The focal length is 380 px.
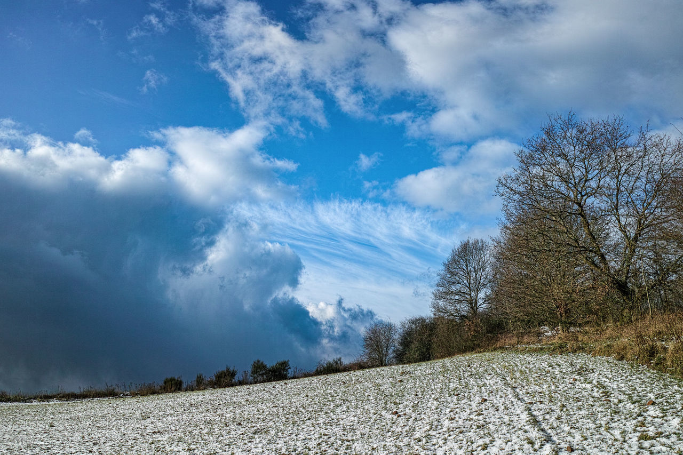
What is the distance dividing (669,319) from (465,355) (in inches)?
436

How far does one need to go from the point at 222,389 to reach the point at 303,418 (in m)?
12.7

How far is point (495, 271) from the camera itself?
1270 inches

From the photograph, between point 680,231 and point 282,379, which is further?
point 282,379

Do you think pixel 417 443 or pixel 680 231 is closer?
pixel 417 443

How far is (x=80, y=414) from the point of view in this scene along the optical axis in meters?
16.4

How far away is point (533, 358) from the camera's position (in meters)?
14.4

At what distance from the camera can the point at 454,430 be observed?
710 centimetres

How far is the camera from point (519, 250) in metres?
19.9

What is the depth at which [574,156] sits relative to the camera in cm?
1873

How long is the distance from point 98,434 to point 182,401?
5.62 meters

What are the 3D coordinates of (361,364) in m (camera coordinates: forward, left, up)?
(31.22, -1.66, -11.31)

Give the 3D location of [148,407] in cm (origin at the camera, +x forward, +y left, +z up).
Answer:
(1609, 823, -770)

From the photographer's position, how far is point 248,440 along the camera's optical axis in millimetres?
8734

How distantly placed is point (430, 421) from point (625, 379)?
485 cm

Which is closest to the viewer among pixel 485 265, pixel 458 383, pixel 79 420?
pixel 458 383

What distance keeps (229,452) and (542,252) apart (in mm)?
16674

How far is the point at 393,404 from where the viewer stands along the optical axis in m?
10.3

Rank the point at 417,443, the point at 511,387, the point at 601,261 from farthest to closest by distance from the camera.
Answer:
the point at 601,261 > the point at 511,387 > the point at 417,443

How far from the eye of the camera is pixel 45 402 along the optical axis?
75.0ft

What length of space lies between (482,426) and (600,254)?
14494 millimetres

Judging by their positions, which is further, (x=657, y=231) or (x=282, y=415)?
(x=657, y=231)

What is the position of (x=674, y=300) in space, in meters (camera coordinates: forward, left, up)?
(17.06, -15.06, -3.31)
